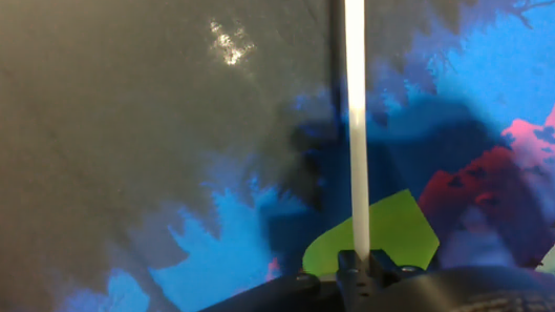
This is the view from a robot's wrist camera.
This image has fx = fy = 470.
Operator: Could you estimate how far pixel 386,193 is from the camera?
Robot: 400 mm
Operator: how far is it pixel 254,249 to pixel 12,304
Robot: 207 mm
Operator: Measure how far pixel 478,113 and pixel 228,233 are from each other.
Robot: 232 mm
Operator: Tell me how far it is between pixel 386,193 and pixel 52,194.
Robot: 274 mm
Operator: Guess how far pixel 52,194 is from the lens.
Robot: 389 mm
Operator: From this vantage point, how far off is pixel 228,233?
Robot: 400 mm
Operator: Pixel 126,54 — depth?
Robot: 373 mm
